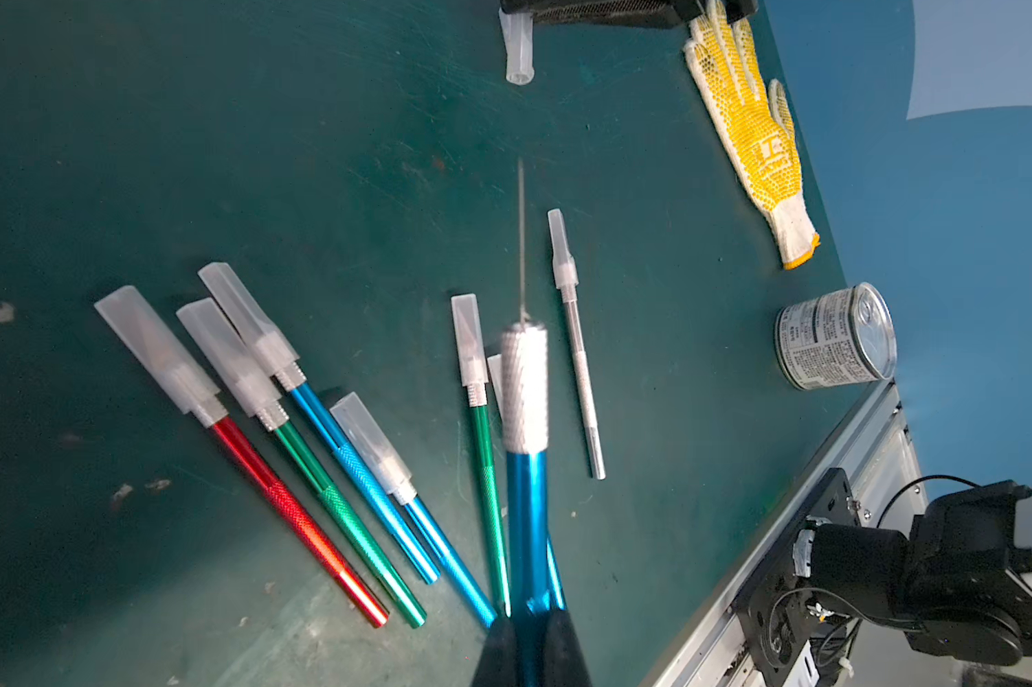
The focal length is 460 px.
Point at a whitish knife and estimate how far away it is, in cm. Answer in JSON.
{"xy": [583, 378], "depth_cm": 25.4}
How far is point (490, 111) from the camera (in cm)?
24.3
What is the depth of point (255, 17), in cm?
18.2
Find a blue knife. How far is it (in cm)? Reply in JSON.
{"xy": [527, 526], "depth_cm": 8.6}
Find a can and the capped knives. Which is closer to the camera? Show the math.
Can: pixel (834, 337), depth: about 35.9 cm
Capped knives: pixel (361, 475), depth: about 17.9 cm
Depths: 17.9 < 35.9
Answer: capped knives
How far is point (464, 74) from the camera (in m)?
0.237
